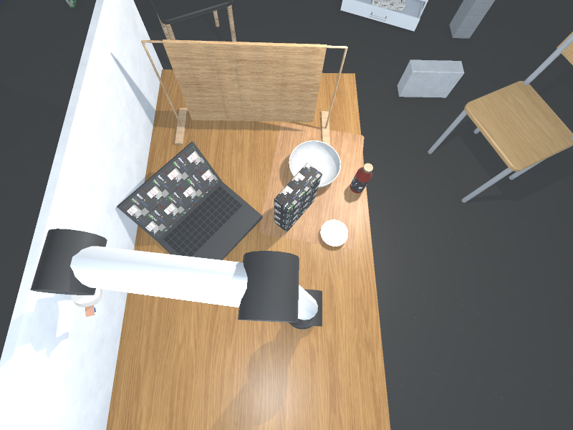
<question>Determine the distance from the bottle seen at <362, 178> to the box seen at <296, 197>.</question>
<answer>Roughly 27.4 cm</answer>
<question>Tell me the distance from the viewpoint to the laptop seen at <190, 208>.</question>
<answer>Roughly 109.7 cm</answer>
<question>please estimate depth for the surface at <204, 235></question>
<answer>Roughly 107.3 cm</answer>
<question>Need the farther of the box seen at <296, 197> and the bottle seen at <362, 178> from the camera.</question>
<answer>The bottle</answer>
